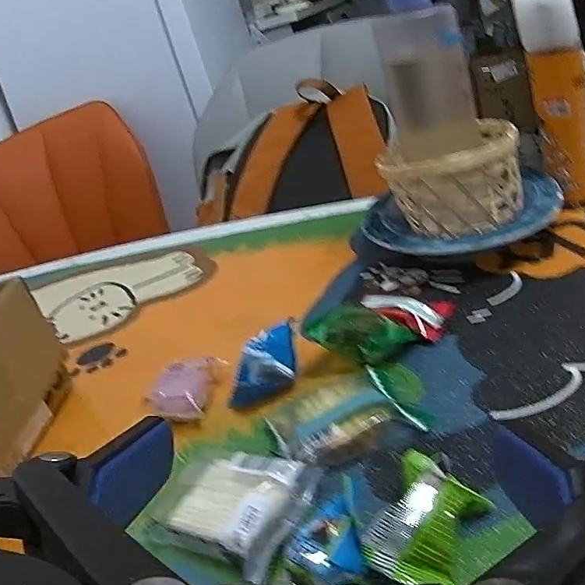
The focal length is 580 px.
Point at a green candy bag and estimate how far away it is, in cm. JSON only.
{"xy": [411, 535], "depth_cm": 21.5}
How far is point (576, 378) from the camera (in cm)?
29.9
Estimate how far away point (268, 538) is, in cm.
23.9
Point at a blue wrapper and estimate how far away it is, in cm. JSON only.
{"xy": [268, 360], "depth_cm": 34.4}
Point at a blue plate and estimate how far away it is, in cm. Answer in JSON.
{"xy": [385, 226], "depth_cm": 46.3}
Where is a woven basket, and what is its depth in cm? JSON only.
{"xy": [463, 191], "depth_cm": 40.7}
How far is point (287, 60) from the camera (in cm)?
98.5
